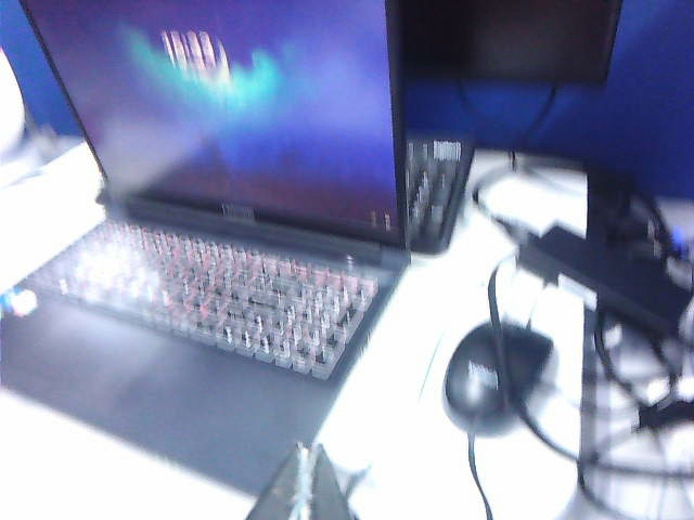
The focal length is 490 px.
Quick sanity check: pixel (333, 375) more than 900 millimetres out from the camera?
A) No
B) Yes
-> A) No
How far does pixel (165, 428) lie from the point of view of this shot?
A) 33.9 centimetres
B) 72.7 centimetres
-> A) 33.9 centimetres
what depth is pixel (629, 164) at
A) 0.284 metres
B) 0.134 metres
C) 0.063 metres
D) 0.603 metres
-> D) 0.603 metres
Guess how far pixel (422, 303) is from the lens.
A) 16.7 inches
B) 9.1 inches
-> A) 16.7 inches
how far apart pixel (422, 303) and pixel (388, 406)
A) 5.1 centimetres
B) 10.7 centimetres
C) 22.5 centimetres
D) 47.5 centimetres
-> B) 10.7 centimetres
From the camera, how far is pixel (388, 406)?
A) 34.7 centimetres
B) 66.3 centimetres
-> A) 34.7 centimetres
